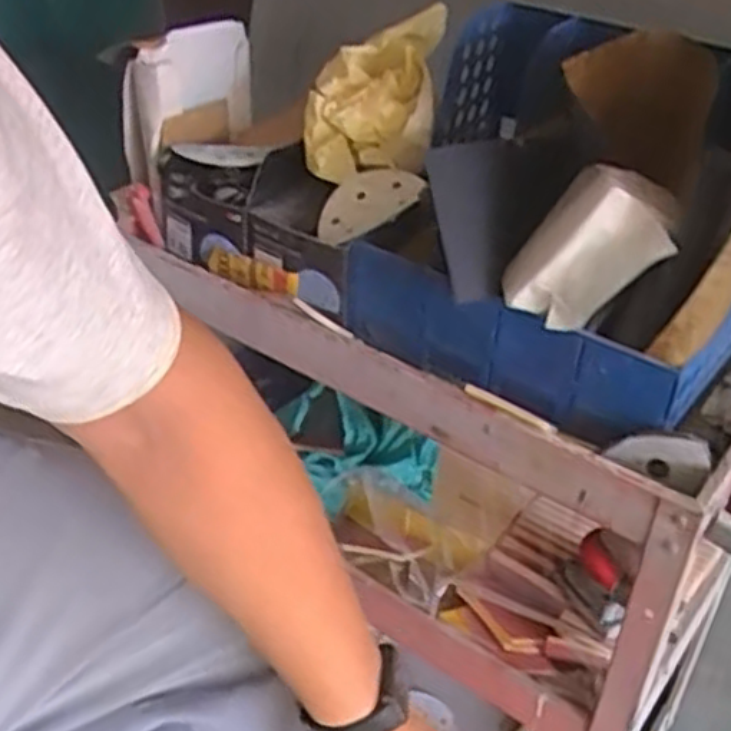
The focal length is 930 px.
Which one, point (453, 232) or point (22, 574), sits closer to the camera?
point (22, 574)

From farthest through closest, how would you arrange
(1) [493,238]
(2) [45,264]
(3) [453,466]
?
(3) [453,466]
(1) [493,238]
(2) [45,264]

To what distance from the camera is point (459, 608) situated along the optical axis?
40.57 inches

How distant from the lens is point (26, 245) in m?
0.310

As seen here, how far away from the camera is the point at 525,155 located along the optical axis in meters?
0.836

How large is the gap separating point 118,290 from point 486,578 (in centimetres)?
79.2

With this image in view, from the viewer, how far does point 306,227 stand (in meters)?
0.938

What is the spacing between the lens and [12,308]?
31.2 centimetres

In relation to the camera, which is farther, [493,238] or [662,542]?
[493,238]

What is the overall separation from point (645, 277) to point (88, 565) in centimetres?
47.7

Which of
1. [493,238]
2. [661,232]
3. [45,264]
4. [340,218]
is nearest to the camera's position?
[45,264]

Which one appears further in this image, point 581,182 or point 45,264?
point 581,182

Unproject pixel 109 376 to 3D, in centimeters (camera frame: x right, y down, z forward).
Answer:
(-10.0, 0.4, 35.9)

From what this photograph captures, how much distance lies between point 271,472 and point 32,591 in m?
0.222

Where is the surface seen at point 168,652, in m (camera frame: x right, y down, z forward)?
(-0.122, 0.179, 0.574)

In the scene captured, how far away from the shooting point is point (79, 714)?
22.93 inches

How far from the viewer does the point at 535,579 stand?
1.033 m

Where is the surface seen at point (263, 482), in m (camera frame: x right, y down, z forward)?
(-0.044, 0.051, 0.401)

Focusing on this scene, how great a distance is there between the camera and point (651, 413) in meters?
0.795

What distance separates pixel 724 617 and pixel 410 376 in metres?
0.673

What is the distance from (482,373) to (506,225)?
0.456ft

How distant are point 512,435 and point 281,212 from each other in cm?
33.4

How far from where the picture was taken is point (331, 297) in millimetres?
928
